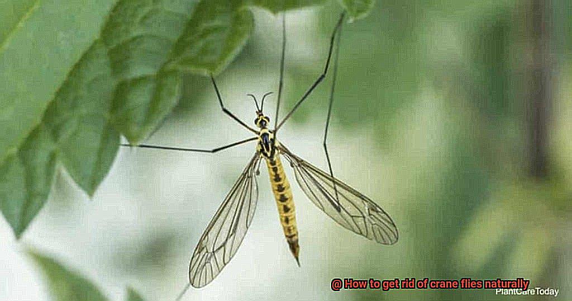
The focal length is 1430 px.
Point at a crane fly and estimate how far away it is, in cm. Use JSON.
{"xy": [305, 175], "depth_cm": 14.9}
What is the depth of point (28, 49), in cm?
12.0
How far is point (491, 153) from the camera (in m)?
0.175
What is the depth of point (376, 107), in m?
0.178
